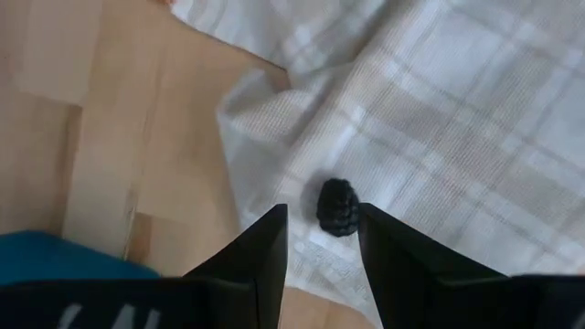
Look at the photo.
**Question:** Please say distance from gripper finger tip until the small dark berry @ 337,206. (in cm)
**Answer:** 3.6 centimeters.

